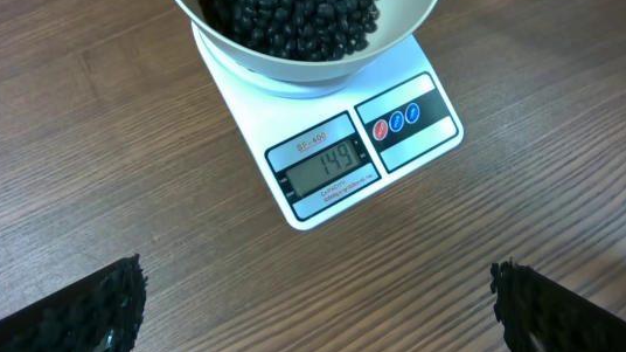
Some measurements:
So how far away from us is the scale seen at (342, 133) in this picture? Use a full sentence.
From the lens, the scale seen at (342, 133) is about 27.4 centimeters away.
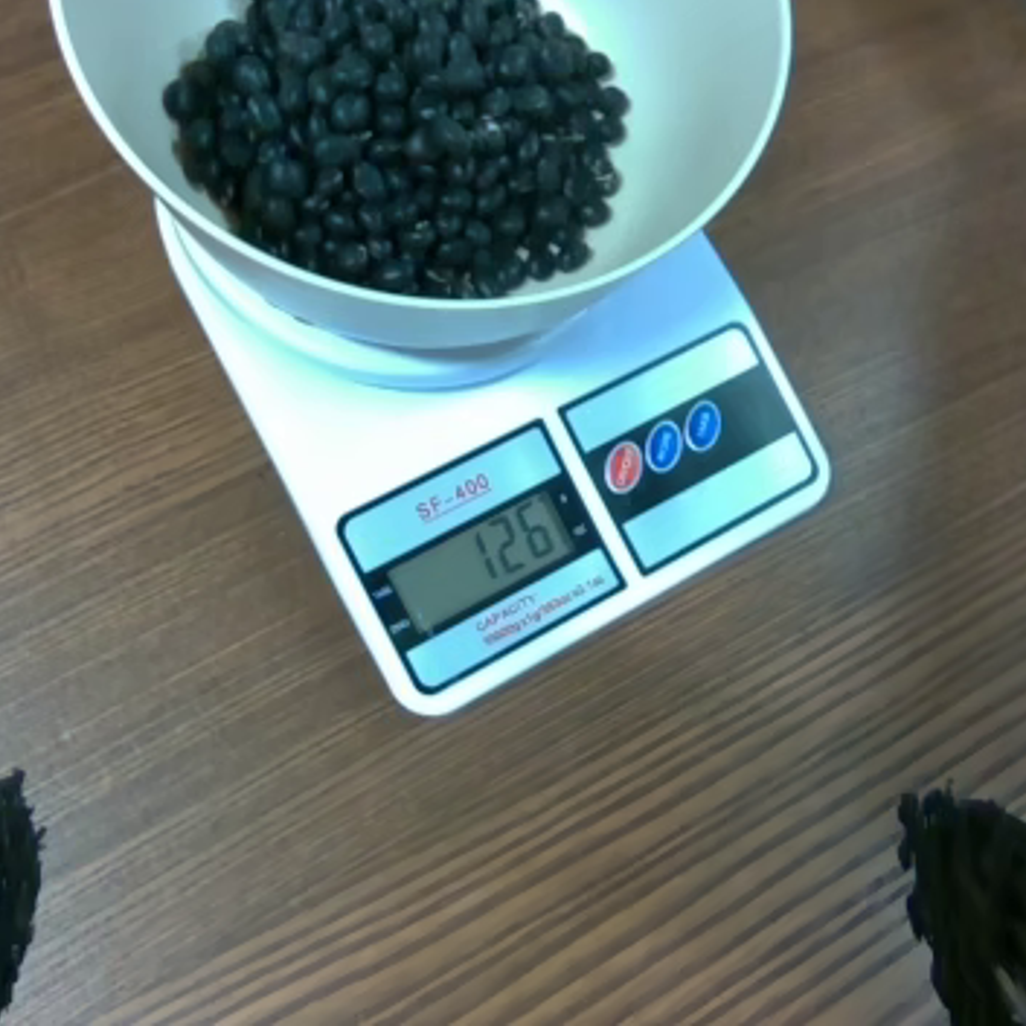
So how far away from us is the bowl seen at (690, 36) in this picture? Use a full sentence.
From the lens, the bowl seen at (690, 36) is about 25.7 centimeters away.
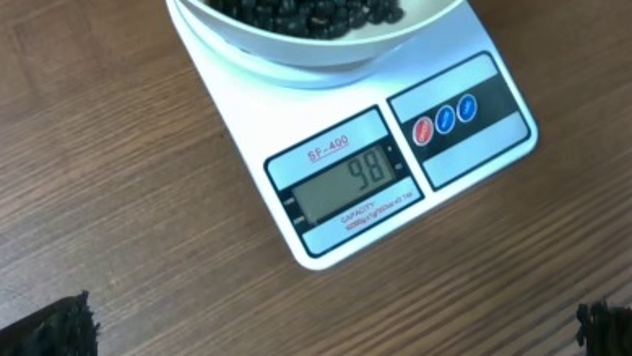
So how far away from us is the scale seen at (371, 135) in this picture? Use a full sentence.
From the lens, the scale seen at (371, 135) is about 27.7 centimeters away.
